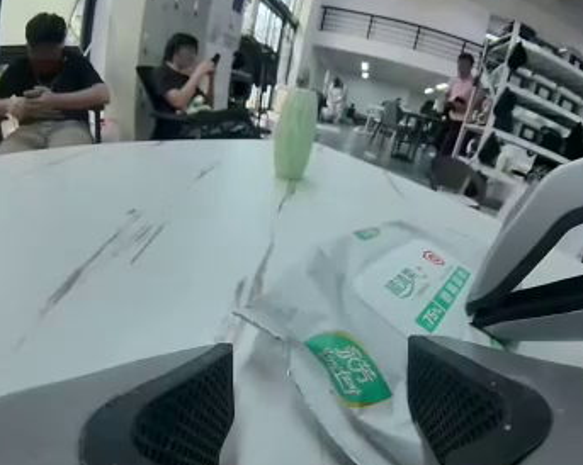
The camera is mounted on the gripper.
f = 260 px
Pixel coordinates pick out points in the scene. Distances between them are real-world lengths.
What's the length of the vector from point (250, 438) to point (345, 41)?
Around 6.51m.

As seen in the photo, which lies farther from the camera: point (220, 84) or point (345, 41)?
Point (345, 41).

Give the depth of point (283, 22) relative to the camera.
Around 4.53m.

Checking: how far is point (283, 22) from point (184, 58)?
Around 4.44m.

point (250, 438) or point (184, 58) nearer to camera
Point (250, 438).

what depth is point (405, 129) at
Around 3.45m.

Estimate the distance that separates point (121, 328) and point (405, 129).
Around 4.11m.

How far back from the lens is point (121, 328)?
Around 0.12m.

